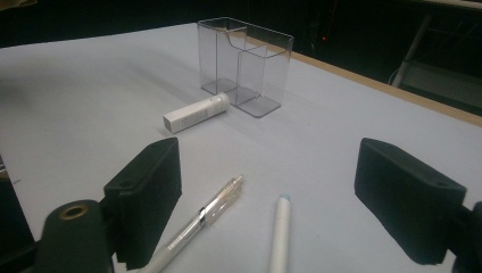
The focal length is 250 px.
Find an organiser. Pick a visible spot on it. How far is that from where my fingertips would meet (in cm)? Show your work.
Where the fingertips would meet: pixel (260, 150), depth: about 11.2 cm
Organiser: pixel (244, 67), depth: about 31.6 cm
Ahead = object depth - fingertip depth = 31.6 - 11.2 = 20.4 cm
Right of the fingertips: about -0.4 cm
Down from the fingertips: about -9.4 cm
Total distance = sqrt(ahead^2 + right^2 + down^2) = sqrt(20.4^2 + (-0.4)^2 + (-9.4)^2) = 22.5 cm
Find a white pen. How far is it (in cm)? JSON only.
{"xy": [279, 261], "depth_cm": 17.4}
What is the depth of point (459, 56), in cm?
135.2
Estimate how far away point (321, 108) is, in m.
0.38
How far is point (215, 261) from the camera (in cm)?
18.2
